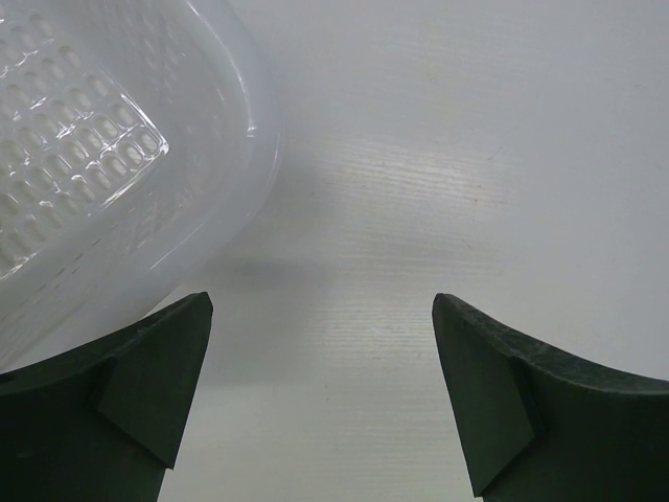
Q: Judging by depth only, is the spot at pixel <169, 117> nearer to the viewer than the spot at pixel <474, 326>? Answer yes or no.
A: No
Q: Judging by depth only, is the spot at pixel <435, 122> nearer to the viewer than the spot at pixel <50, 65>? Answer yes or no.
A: No
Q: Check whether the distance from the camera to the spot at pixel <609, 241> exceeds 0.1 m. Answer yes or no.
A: Yes
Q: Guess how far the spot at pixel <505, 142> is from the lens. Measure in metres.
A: 0.238 m, roughly.
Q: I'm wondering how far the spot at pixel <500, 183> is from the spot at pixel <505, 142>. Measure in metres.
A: Around 0.024 m.
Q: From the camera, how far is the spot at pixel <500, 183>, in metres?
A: I'd estimate 0.242 m.
